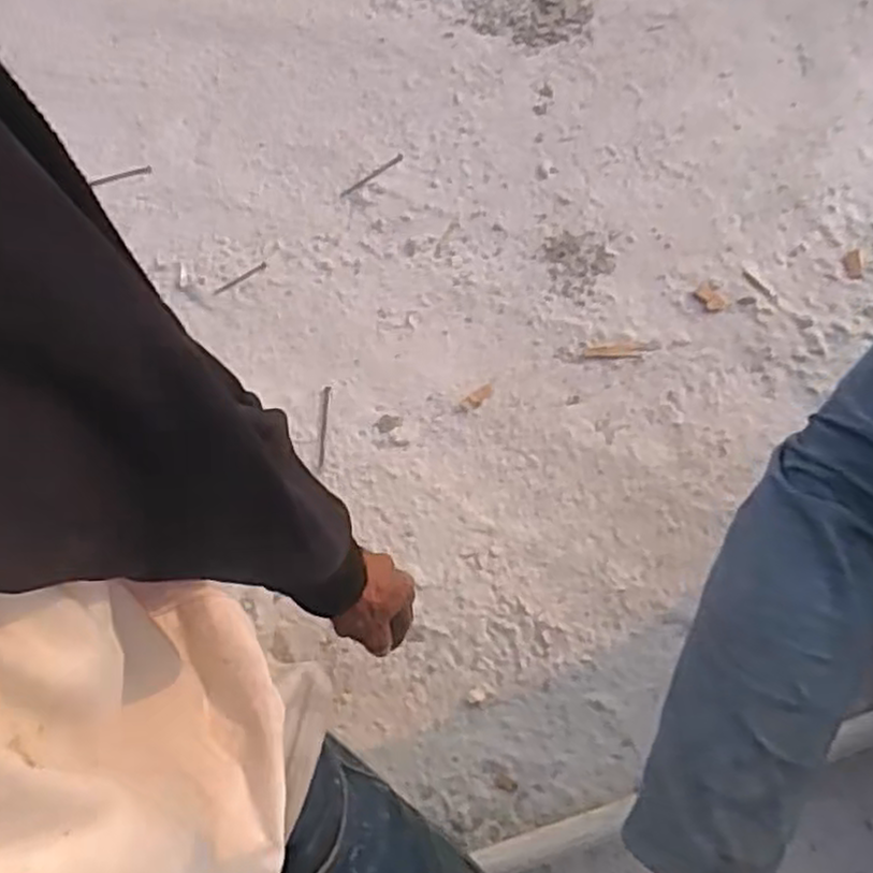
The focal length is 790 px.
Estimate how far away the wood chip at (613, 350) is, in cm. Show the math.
Endpoints: (581, 353), (646, 347)
True size ~ 7.9 cm
Apparent size = sqrt((646 - 581)**2 + (353 - 347)**2) = 65 px
Depth = focal length * true size / apparent size = 790 * 7.9 / 65 = 96.0 cm
